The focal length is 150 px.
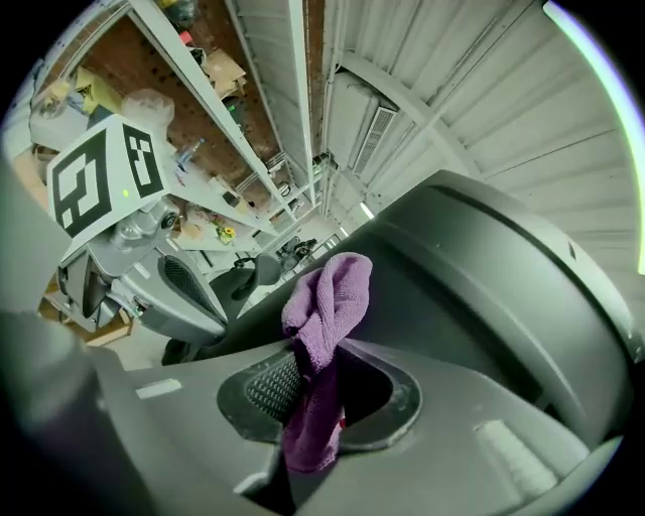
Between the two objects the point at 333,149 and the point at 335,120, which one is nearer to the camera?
the point at 335,120

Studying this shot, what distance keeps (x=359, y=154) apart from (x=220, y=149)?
1.604 meters

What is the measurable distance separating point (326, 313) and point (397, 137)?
2.115 m

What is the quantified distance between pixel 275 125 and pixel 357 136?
0.938 meters

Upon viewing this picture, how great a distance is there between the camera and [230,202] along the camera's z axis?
1189 mm

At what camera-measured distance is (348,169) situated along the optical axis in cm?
254.0

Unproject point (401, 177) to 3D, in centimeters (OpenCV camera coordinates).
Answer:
(109.2, -114.4, 180.9)

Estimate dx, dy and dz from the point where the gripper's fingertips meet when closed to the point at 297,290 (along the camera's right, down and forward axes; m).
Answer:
(-0.012, -0.030, 0.011)

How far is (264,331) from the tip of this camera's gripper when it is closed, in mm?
101

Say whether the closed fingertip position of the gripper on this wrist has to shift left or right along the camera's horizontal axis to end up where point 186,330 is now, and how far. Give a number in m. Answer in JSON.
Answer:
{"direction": "left", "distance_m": 0.096}

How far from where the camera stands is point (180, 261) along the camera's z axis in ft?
0.406

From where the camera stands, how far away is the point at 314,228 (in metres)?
4.241

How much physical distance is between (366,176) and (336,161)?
0.611 m

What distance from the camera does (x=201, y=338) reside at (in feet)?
0.324

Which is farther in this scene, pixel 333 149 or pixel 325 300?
pixel 333 149

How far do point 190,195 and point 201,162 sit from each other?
2.380 ft

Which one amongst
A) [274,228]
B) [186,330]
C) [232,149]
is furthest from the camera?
[274,228]

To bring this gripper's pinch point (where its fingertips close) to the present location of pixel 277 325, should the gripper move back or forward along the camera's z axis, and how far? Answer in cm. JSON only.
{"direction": "forward", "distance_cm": 6.7}

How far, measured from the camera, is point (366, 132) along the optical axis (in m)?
1.371

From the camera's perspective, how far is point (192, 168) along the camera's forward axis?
904 millimetres

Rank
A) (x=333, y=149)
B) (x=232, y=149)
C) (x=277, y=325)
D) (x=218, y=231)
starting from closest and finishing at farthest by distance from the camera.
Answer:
(x=277, y=325)
(x=232, y=149)
(x=218, y=231)
(x=333, y=149)

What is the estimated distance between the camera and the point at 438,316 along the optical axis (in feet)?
0.346

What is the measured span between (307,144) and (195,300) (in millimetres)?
1328

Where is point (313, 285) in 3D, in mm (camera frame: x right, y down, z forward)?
(-6, 19, 117)

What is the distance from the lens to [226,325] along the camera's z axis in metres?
0.134

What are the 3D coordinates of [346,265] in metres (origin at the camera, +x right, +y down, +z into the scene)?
(0.020, 0.004, 0.126)

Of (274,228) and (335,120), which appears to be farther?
(274,228)
